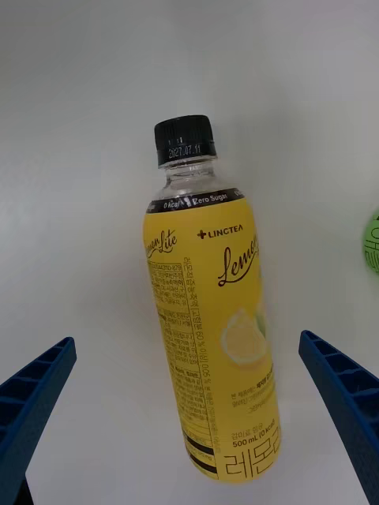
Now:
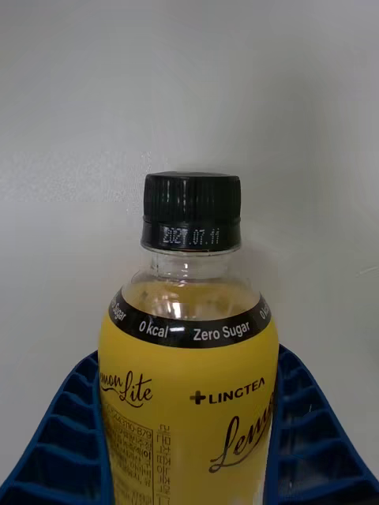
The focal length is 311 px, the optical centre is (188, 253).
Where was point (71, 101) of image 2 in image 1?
[127, 109]
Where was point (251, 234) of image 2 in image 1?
[255, 180]
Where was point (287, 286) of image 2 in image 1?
[284, 213]
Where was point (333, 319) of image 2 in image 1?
[320, 233]
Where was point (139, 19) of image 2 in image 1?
[165, 53]
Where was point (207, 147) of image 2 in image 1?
[218, 126]
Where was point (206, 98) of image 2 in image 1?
[213, 95]
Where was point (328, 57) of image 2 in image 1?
[284, 60]
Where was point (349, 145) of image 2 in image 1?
[307, 112]
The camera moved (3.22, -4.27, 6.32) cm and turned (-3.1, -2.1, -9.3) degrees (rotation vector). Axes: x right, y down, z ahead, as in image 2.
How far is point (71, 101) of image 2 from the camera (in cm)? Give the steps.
Same point in image 1: (127, 109)
Lens distortion: small
With the camera's turn undone = (127, 109) rotated by (3.1, 2.1, 9.3) degrees = (163, 82)
Shift in x = 163 - 71 = 92 px
Pixels from centre = 163 - 188 = -25 px
Depth = (focal length * move right - pixels from centre * move ahead) / shift = (311 * 3.22 - (-25) * 6.32) / 92 = (1001.42 - (-158)) / 92 = 1159.42 / 92 = 12.6 cm
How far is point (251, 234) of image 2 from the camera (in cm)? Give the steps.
Same point in image 1: (255, 180)
Lens distortion: small
With the camera's turn undone = (255, 180) rotated by (3.1, 2.1, 9.3) degrees = (281, 174)
Shift in y = 174 - 234 = -60 px
Pixels from centre = 174 - 253 = -79 px
Depth = (focal length * move down - pixels from centre * move ahead) / shift = (311 * (-4.27) - (-79) * 6.32) / (-60) = (-1327.97 - (-499.28)) / (-60) = -828.69 / (-60) = 13.8 cm
